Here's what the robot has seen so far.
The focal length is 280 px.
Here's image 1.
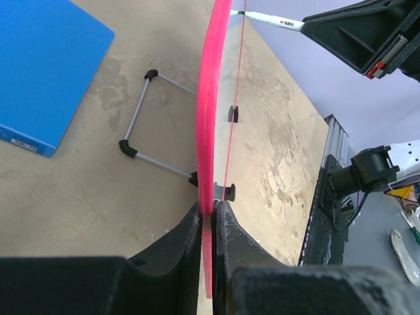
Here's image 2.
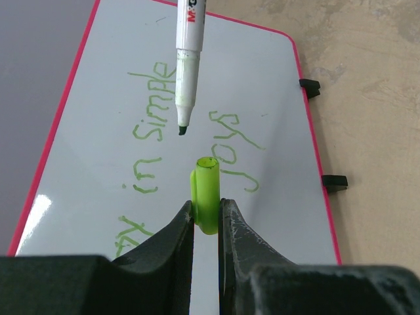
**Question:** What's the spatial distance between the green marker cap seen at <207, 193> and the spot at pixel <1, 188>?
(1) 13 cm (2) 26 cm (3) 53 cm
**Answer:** 3

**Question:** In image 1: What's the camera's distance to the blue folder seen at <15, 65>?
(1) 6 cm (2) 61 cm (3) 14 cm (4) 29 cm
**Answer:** 4

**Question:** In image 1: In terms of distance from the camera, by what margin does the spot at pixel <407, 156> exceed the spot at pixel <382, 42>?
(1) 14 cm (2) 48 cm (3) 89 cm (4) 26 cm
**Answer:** 4

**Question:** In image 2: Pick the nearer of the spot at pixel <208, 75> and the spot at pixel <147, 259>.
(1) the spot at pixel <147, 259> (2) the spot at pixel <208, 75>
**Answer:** 1

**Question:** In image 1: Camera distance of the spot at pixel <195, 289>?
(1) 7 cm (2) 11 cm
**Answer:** 2

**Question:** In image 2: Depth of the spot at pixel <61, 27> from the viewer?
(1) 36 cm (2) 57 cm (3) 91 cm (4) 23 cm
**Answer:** 2

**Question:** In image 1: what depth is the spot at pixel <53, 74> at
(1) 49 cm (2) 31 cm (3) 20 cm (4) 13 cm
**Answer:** 2

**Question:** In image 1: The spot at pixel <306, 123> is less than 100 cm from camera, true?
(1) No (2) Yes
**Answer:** 2

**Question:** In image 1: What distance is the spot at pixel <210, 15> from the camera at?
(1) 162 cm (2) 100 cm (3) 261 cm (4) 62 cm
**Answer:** 4

